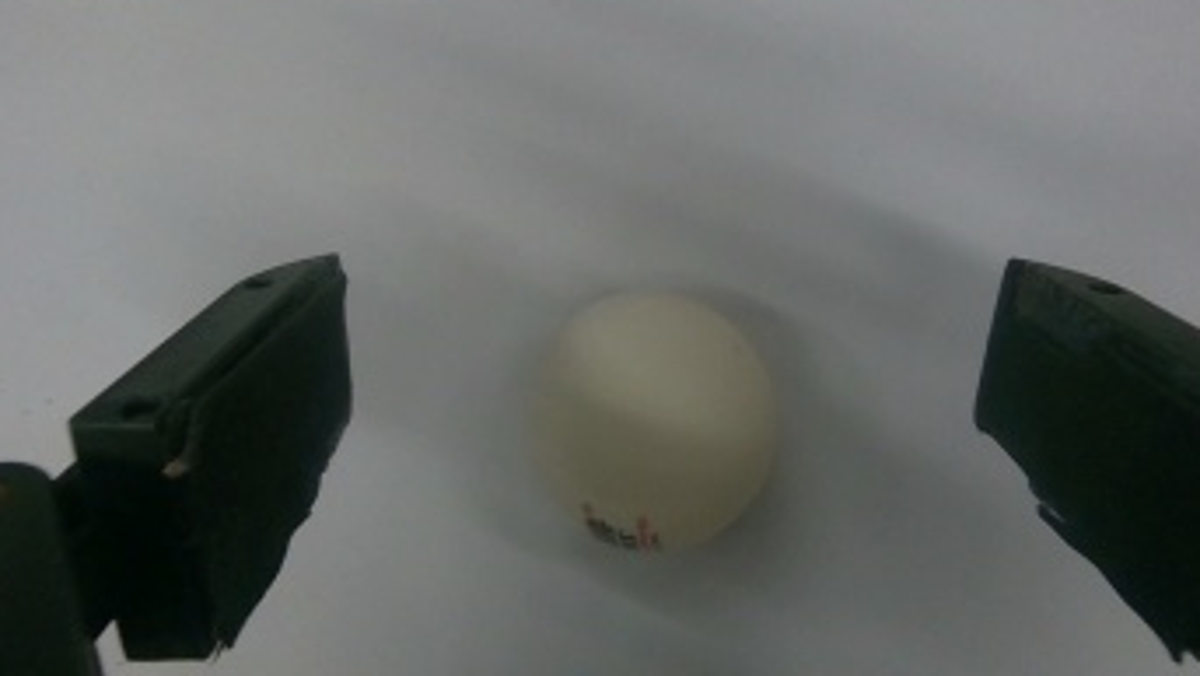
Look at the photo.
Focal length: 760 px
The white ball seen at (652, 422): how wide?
about 0.037 m
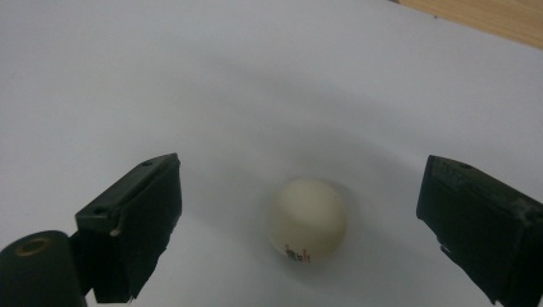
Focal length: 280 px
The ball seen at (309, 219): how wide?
about 0.036 m
